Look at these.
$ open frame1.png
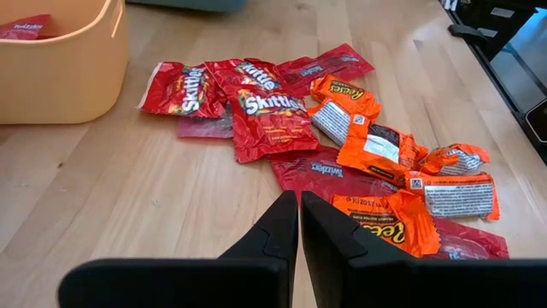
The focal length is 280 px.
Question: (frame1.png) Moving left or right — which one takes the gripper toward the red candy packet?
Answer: Left

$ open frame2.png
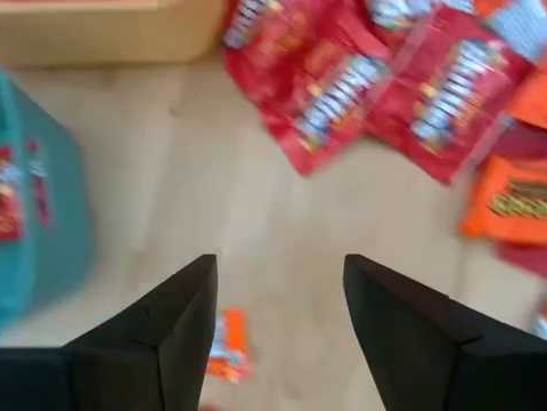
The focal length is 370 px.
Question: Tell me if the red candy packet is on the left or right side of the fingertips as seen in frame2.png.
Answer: Right

